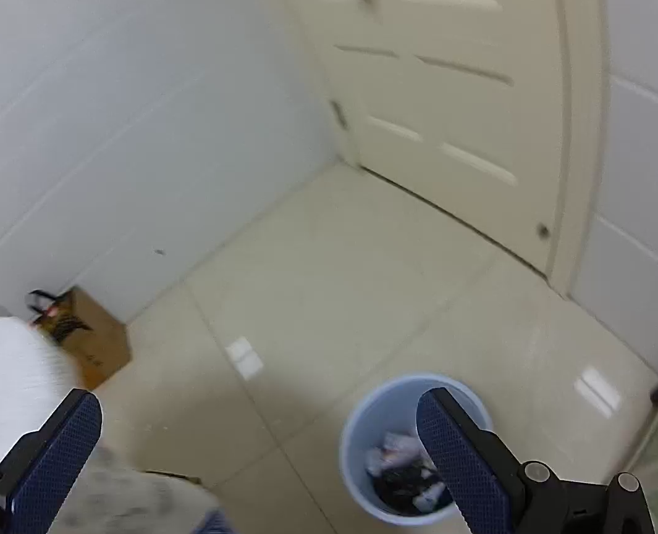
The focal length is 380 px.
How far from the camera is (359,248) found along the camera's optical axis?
114.5 cm

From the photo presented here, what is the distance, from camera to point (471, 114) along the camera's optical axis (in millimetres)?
750

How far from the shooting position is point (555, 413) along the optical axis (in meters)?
0.683

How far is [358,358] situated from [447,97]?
0.651 meters

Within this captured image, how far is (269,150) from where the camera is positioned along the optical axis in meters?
1.259

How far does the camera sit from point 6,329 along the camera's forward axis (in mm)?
300

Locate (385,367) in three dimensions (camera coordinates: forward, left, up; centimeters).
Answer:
(88.8, -14.0, -23.6)

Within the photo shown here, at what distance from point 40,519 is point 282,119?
130.0 cm

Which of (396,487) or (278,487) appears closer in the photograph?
(396,487)

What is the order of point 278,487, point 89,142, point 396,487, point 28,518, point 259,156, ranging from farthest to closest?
point 259,156, point 89,142, point 278,487, point 396,487, point 28,518

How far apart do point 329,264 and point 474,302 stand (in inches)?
17.46

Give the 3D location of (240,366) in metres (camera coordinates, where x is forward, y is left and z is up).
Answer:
(0.999, 0.239, -0.273)

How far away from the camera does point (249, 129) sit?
1.176 metres

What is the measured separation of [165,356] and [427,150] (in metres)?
0.987

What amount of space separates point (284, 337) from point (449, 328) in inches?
17.29

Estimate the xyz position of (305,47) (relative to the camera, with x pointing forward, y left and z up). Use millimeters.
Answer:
(1053, 44, 687)

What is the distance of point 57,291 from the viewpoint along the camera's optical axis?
3.346 feet

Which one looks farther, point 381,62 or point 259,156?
point 259,156

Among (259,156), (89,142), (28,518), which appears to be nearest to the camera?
(28,518)

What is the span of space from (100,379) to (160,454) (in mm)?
394

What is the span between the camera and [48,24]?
2.096 feet

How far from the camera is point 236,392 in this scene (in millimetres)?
948
